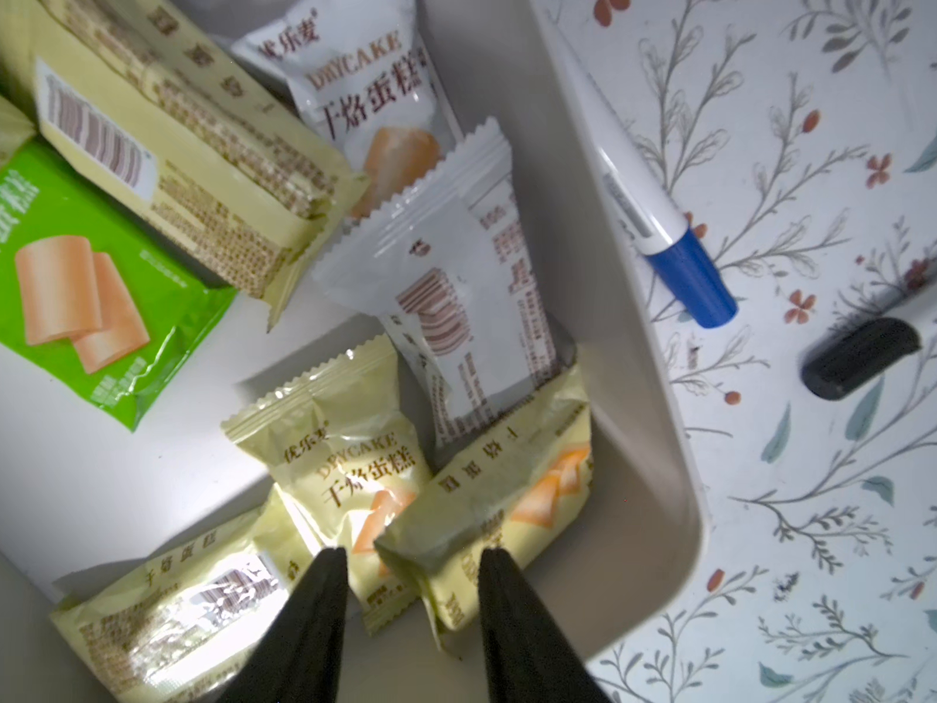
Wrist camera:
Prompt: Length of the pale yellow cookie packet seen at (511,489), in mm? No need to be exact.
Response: 65

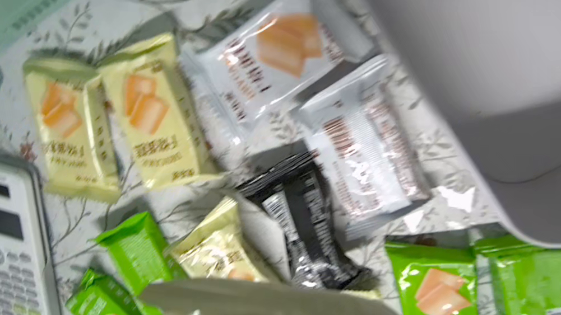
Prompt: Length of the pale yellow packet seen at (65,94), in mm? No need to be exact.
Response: 83

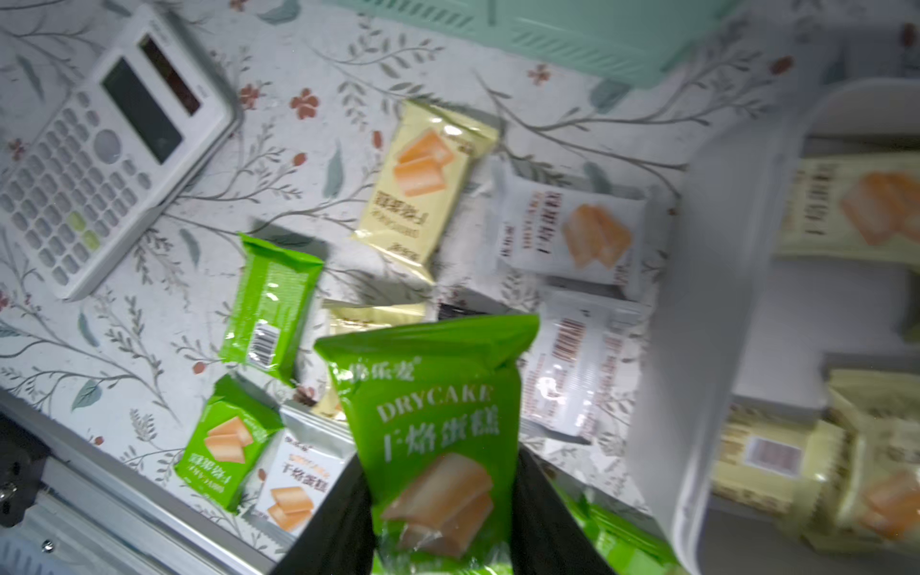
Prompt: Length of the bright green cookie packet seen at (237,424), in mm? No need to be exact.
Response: 69

